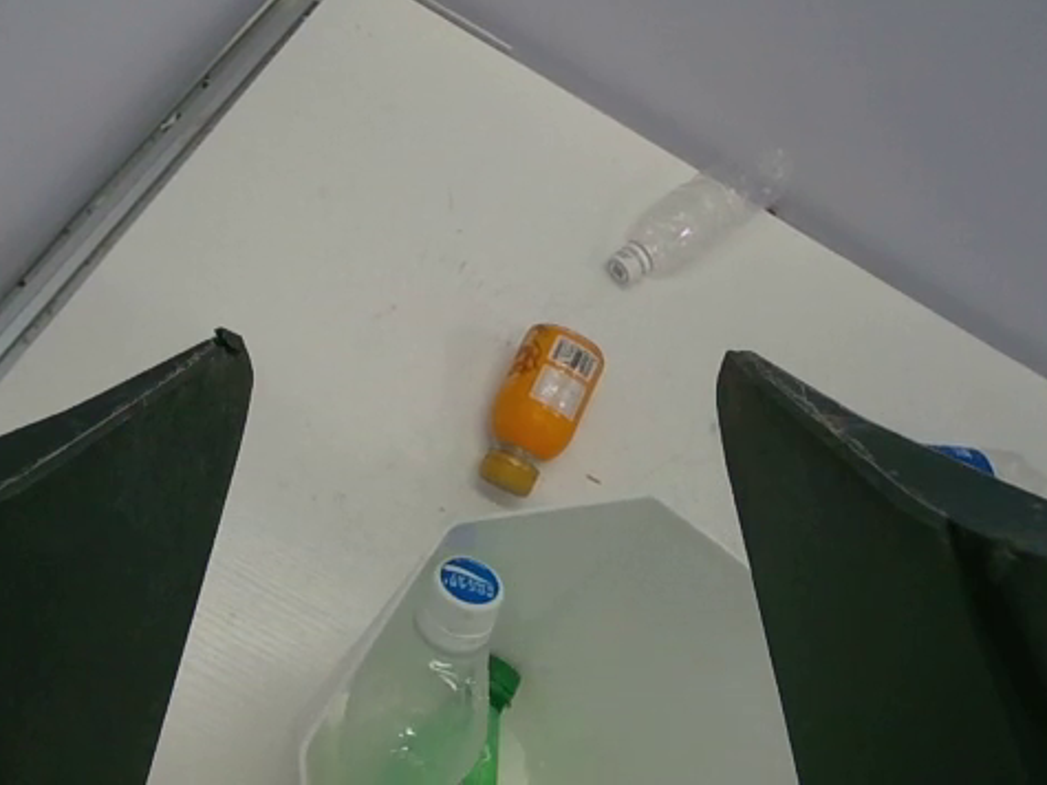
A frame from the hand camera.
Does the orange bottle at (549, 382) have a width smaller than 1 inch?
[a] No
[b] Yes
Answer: a
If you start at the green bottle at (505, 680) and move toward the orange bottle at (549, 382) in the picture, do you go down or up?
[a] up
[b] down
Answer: a
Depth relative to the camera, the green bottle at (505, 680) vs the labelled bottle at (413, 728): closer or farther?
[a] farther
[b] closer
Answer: a
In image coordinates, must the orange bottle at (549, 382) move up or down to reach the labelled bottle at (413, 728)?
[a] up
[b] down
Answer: b
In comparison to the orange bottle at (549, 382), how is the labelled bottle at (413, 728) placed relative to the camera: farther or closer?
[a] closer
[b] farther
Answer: a
